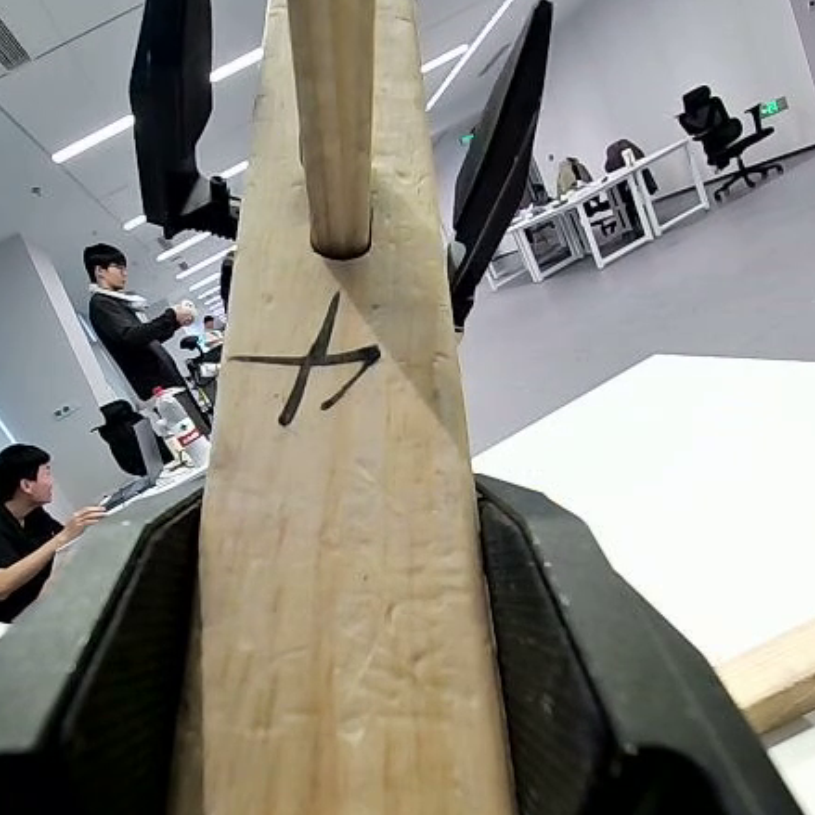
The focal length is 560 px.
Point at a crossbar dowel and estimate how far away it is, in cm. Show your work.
Pixel: (336, 121)
Edges: (299, 126), (372, 126)
Size in the image = 372 - 299 = 73 px
True size ≈ 1.0 cm
Distance = focal length × true size / size in the image = 560 × 1.0 / 73 = 7.7 cm
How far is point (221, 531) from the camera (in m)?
0.080
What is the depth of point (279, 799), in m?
0.067
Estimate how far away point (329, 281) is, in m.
0.096
